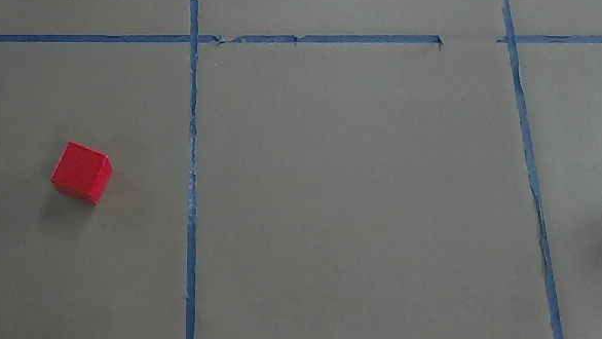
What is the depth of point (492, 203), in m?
0.83
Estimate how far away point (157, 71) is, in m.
0.88
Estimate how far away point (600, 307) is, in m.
0.79
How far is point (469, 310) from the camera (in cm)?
78.5
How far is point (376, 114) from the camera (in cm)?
86.2
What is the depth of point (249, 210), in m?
0.82
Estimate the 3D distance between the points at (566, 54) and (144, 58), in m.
0.53
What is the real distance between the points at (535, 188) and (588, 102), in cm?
13.5
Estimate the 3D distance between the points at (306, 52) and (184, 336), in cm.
37.0
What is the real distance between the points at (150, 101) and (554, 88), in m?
0.49
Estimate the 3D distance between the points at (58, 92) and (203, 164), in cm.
19.9
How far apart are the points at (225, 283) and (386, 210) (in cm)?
20.2
